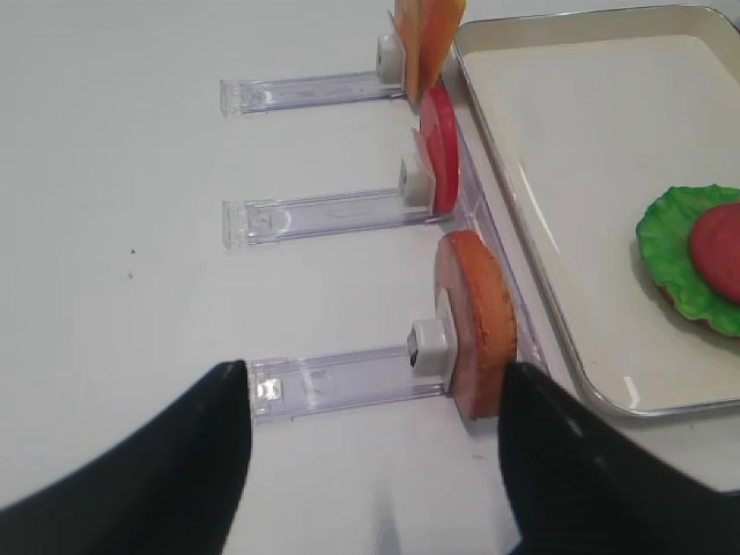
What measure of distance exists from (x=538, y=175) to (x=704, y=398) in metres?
0.185

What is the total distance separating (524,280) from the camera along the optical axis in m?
0.369

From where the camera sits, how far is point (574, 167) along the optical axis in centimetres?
43.0

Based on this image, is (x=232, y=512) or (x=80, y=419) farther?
(x=80, y=419)

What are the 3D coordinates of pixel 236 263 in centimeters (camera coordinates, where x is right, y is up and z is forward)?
(-9.1, -0.7, 38.1)

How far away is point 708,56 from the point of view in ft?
1.626

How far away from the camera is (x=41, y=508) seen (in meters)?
0.067

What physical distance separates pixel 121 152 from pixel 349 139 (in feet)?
0.578

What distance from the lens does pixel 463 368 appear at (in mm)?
282

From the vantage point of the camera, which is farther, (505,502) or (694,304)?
(694,304)

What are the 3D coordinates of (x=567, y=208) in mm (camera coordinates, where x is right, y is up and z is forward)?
(140, 31, 407)

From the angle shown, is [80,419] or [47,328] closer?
[80,419]

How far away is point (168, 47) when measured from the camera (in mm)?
520

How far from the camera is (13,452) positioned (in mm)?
308

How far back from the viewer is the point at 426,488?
29.7 centimetres

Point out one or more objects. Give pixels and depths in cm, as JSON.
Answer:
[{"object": "holders", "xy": [335, 382], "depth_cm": 33.1}]

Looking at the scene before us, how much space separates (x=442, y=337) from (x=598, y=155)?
8.93 inches

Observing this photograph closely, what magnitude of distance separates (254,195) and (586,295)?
0.239 meters
